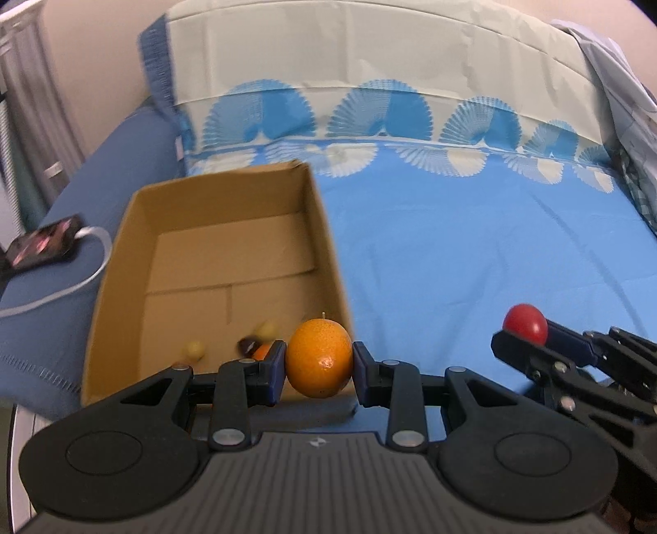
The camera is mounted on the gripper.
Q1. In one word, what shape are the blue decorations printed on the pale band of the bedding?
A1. Shells

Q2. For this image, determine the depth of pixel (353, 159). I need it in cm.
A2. Roughly 65.7 cm

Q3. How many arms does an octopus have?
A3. An octopus has eight arms.

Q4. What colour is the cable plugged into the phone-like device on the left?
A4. White

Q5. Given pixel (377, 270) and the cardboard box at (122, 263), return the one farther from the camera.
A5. Pixel (377, 270)

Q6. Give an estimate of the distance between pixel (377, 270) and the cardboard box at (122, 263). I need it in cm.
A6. Roughly 38.3 cm

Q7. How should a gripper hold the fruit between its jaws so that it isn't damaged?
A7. Gently, without squeezing hard

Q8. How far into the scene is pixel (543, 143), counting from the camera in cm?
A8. Roughly 70.1 cm

